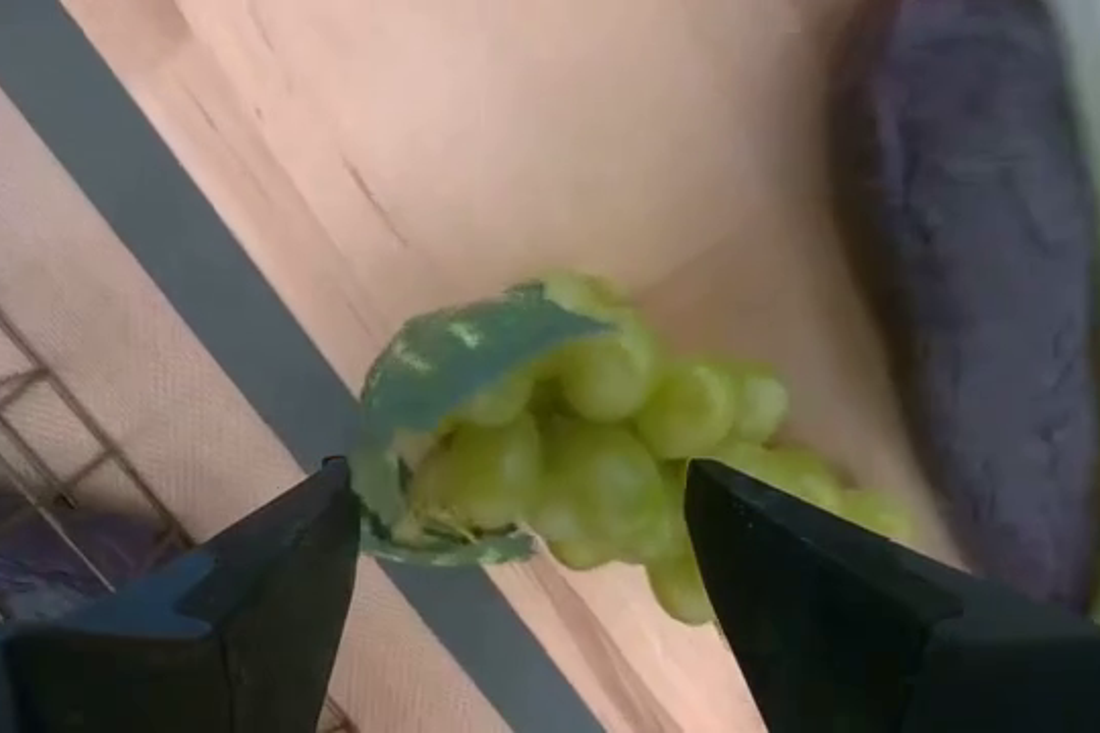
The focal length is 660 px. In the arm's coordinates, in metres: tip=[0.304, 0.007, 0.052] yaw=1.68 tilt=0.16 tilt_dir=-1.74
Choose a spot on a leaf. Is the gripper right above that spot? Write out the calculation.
Leaf: at (457, 387)
Where the gripper would land: (538, 468)
Error right in the image ≈ -0.012 m
Error up in the image ≈ 0.020 m
Image right, in the arm's axes = (cos(yaw), sin(yaw)) = (cos(1.68), sin(1.68)) = (-0.109, 0.994)
Image up, in the arm's axes = (-sin(yaw), cos(yaw)) = (-0.994, -0.109)
Move = error right * image right + error up * image up = -0.012 * (-0.109, 0.994) + 0.020 * (-0.994, -0.109) = (-0.019, -0.014) m
Target = tip + move = (0.304, 0.007) + (-0.019, -0.014) = (0.285, -0.007) m
Distance to move = sqrt((-0.019)^2 + (-0.014)^2) = 0.024 m
Lined up (within 0.02 m)? 0.024 >= 0.02, so no
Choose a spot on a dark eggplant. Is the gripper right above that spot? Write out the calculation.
Dark eggplant: at (964, 265)
Where the gripper would land: (538, 468)
Error right in the image ≈ 0.075 m
Error up in the image ≈ 0.033 m
Image right, in the arm's axes = (cos(yaw), sin(yaw)) = (cos(1.68), sin(1.68)) = (-0.109, 0.994)
Image up, in the arm's axes = (-sin(yaw), cos(yaw)) = (-0.994, -0.109)
Move = error right * image right + error up * image up = 0.075 * (-0.109, 0.994) + 0.033 * (-0.994, -0.109) = (-0.041, 0.071) m
Target = tip + move = (0.304, 0.007) + (-0.041, 0.071) = (0.263, 0.078) m
Distance to move = sqrt((-0.041)^2 + 0.071^2) = 0.082 m
Lined up (within 0.02 m)? 0.082 >= 0.02, so no
